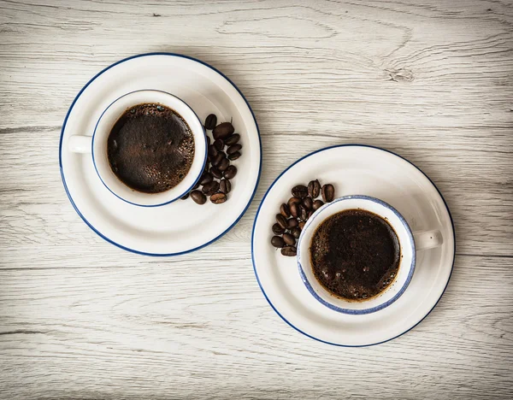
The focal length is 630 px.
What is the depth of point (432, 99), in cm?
45.9
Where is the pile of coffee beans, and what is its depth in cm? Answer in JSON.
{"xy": [217, 163], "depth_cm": 44.0}
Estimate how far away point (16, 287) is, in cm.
47.2
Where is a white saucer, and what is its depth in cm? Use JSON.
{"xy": [361, 182], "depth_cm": 44.5}
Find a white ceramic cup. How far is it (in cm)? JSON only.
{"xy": [404, 250], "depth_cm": 41.6}
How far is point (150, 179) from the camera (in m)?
0.428
